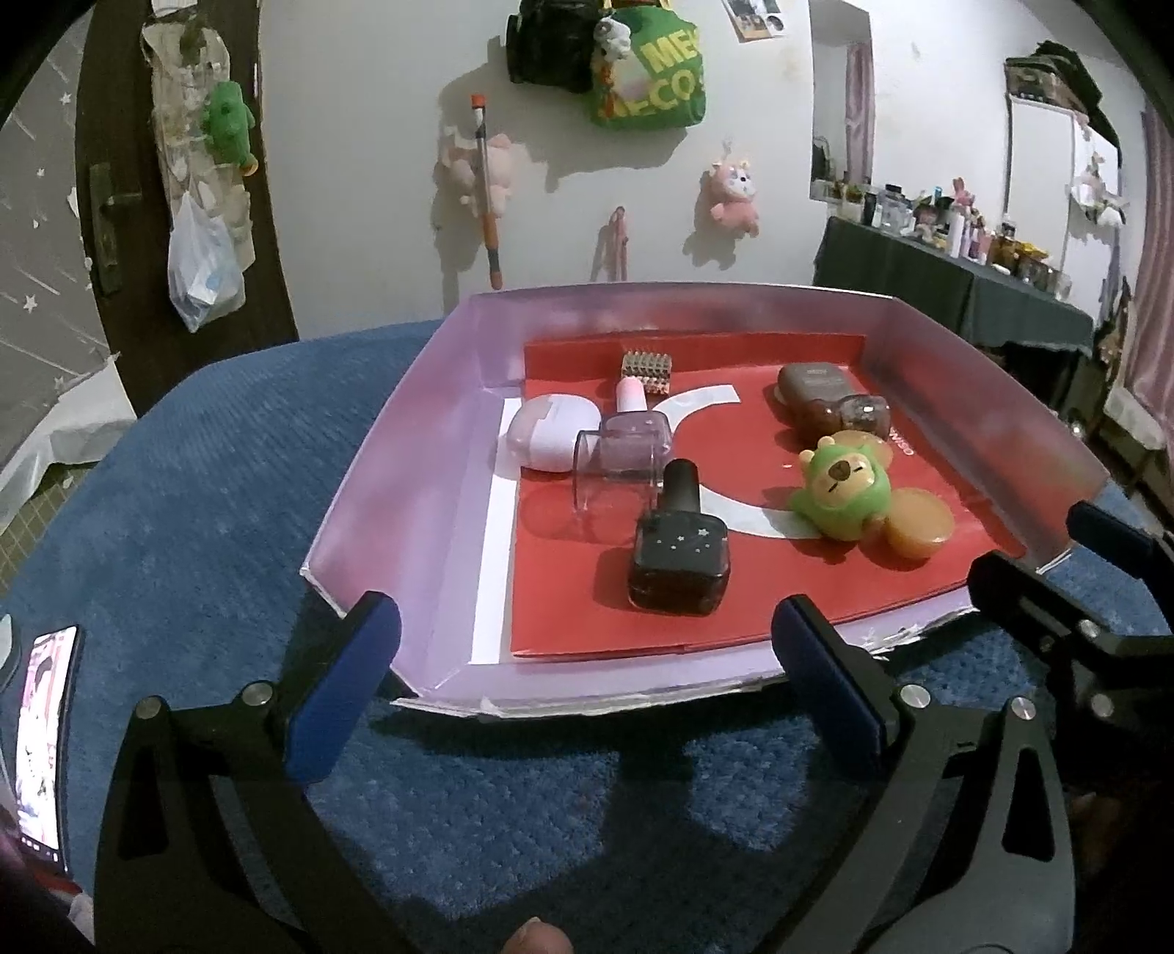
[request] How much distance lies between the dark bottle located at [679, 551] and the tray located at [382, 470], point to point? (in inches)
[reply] 4
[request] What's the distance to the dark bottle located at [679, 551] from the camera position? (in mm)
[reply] 151
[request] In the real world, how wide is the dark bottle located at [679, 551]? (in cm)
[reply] 3
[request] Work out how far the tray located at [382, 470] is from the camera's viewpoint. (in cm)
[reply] 14
